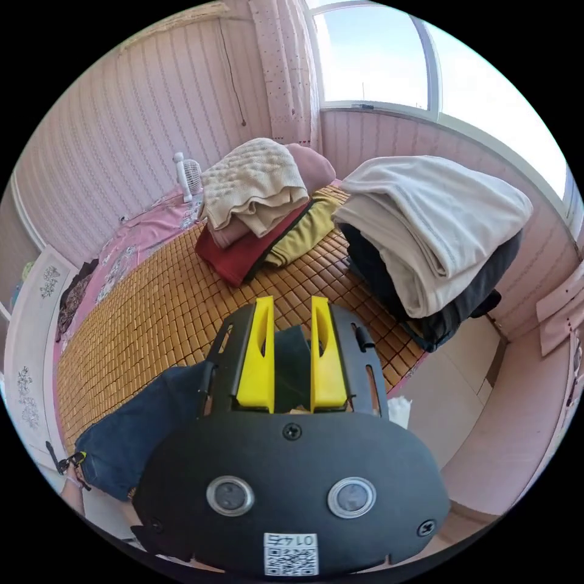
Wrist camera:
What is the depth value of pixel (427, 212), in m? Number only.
0.122
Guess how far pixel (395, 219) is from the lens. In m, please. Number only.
0.150
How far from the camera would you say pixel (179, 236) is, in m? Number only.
0.605
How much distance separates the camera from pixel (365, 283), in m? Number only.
0.353
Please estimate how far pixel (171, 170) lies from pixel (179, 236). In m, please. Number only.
1.195
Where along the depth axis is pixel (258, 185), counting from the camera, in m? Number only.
0.293
